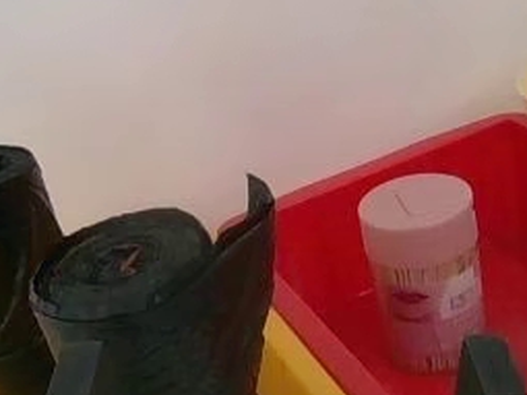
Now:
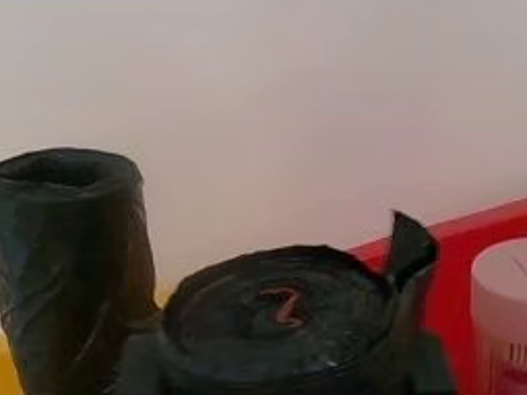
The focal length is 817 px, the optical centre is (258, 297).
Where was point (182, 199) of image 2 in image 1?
[114, 175]
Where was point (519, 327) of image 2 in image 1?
[400, 254]
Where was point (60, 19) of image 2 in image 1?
out of view
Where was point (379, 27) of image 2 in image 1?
[272, 0]
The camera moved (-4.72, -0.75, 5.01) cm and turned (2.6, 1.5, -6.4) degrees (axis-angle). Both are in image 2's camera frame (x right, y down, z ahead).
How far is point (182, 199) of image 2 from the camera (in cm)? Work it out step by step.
Match in image 1: (114, 175)
Lens distortion: small
With the camera's turn undone = (114, 175) rotated by (-2.6, -1.5, 6.4) degrees = (105, 196)
Parallax in x = 105 - 182 = -77 px
Pixels from centre = 105 - 258 = -153 px
Depth = (focal length · move right - pixels from centre · move ahead) / parallax = (817 · (-4.72) - (-153) · 5.01) / (-77) = (-3856.24 - (-766.53)) / (-77) = -3089.71 / (-77) = 40.1 cm
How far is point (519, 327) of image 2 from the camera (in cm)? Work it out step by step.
Match in image 1: (400, 254)
Lens distortion: small
With the camera's turn undone = (400, 254) rotated by (-2.6, -1.5, 6.4) degrees = (380, 306)
Parallax in x = 380 - 519 = -139 px
Pixels from centre = 380 - 258 = 122 px
Depth = (focal length · move right - pixels from centre · move ahead) / parallax = (817 · (-4.72) - 122 · 5.01) / (-139) = (-3856.24 - 611.22) / (-139) = -4467.46 / (-139) = 32.1 cm
